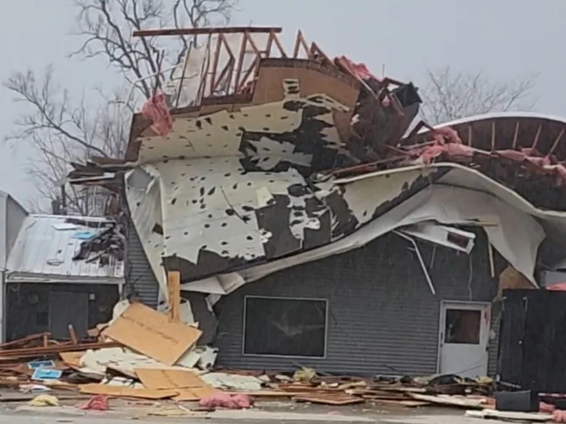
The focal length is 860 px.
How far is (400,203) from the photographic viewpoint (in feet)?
56.2

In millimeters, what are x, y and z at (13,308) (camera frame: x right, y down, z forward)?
(-6170, 2204, 20024)

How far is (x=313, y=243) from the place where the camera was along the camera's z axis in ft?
55.9

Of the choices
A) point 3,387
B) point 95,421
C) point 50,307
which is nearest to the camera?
point 95,421

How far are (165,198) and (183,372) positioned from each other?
12.7ft

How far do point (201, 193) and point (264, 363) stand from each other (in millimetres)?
3779

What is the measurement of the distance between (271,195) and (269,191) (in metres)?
0.11

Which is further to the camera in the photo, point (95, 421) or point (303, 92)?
point (303, 92)

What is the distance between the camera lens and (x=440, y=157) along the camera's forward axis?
16.9 metres

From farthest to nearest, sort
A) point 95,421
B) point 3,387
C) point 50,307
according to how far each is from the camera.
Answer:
1. point 50,307
2. point 3,387
3. point 95,421

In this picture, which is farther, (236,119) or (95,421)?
(236,119)

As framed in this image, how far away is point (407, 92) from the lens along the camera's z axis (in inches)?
654

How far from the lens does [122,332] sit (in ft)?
56.3

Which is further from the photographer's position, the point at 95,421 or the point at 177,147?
the point at 177,147

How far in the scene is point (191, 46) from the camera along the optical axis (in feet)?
60.6

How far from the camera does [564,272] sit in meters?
19.1

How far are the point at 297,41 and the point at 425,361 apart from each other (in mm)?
7161

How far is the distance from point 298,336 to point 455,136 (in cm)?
544

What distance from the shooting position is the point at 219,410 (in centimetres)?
1360

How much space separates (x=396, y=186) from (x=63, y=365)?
24.1 ft

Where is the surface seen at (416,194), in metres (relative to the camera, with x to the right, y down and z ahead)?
(2.67, -0.35, 17.14)

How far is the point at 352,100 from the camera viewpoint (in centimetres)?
1627

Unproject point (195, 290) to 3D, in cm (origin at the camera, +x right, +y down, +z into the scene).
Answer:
(-175, 157, 1738)
